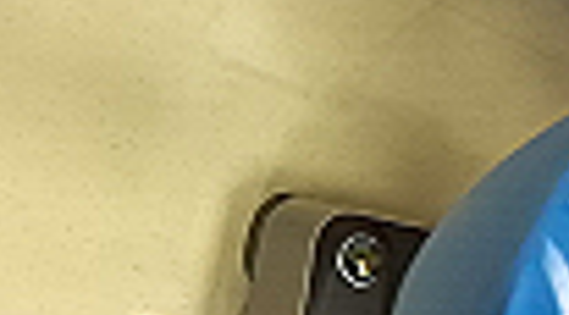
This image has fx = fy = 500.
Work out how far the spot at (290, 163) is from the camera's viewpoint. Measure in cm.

about 85.4 centimeters

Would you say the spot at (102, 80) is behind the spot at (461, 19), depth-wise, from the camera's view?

no

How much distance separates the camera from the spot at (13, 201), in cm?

about 73.5 centimeters

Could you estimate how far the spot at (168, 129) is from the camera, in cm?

about 80.6 centimeters

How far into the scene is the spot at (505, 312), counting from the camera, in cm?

about 10.3 centimeters

